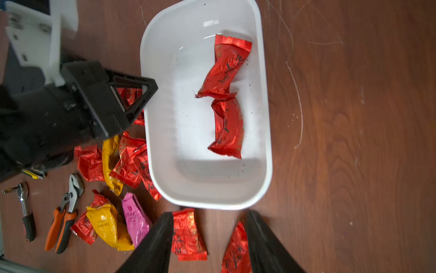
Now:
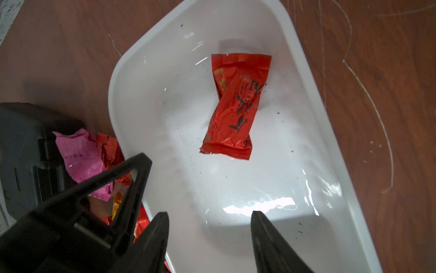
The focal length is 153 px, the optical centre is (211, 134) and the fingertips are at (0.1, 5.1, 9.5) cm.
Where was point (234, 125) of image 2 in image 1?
[220, 80]
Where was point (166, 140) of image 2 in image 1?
[170, 85]
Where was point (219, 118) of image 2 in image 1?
[212, 75]
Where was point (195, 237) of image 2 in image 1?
[169, 164]
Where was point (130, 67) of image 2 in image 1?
[163, 21]
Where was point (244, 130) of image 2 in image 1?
[226, 83]
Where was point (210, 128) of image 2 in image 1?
[205, 81]
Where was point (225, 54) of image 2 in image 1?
[224, 36]
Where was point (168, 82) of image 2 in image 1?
[184, 44]
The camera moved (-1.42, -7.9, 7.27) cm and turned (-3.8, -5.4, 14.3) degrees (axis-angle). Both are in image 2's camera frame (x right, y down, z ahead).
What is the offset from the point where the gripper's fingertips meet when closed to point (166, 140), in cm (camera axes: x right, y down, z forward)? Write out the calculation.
Match in image 1: (170, 85)
Lens distortion: small, but non-square pixels can throw off triangulation
Estimated depth ~ 19.8 cm
Right of the camera = (x - centre x) * depth / focal length = (166 - 211) * 19.8 / 153 = -5.8 cm
Down from the camera = (y - centre y) * depth / focal length = (140 - 134) * 19.8 / 153 = 0.8 cm
Offset = (right, down, depth) - fingertips = (-5.8, 0.8, 19.8) - (0.1, 5.1, 9.5) = (-5.9, -4.3, 10.3) cm
Between the fingers? no
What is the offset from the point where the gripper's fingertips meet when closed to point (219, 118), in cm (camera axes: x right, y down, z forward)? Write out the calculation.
Match in image 1: (212, 75)
Lens distortion: small, but non-square pixels can throw off triangulation
Estimated depth ~ 13.9 cm
Right of the camera = (x - centre x) * depth / focal length = (219 - 211) * 13.9 / 153 = 0.7 cm
Down from the camera = (y - centre y) * depth / focal length = (118 - 134) * 13.9 / 153 = -1.5 cm
Offset = (right, down, depth) - fingertips = (0.7, -1.5, 13.9) - (0.1, 5.1, 9.5) = (0.6, -6.6, 4.4) cm
Between the fingers? no
